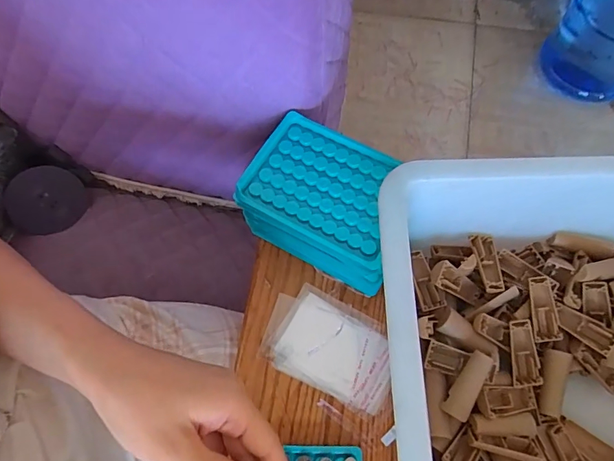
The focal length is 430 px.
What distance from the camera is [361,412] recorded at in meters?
0.353

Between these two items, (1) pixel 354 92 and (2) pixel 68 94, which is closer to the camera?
(2) pixel 68 94

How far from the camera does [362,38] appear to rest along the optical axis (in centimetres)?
115.8

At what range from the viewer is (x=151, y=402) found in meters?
0.220

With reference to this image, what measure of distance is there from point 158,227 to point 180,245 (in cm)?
3.6

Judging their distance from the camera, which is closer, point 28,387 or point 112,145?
point 28,387

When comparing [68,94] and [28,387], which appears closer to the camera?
[28,387]

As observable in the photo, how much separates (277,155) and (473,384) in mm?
233

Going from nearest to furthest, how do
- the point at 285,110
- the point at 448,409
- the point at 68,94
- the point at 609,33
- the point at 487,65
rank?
1. the point at 448,409
2. the point at 285,110
3. the point at 68,94
4. the point at 609,33
5. the point at 487,65

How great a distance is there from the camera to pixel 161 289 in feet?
1.662

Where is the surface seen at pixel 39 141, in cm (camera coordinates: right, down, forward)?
(-31.6, -10.5, 50.5)

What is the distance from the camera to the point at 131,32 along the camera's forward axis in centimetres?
33.8

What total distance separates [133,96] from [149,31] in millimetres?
83

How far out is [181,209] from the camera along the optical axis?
0.548 meters

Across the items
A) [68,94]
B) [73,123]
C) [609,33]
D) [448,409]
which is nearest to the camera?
[448,409]

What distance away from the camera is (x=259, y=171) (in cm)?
35.6

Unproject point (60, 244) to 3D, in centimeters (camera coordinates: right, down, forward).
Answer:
(-29.8, 1.7, 51.7)

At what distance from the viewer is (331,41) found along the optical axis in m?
0.371

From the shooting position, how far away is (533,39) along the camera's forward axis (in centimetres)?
111.0

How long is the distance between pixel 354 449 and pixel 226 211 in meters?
0.321

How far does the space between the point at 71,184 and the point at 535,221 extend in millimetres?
498

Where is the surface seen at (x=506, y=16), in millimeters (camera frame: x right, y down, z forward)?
(528, -565, 1132)

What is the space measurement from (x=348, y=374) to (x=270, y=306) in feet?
0.297
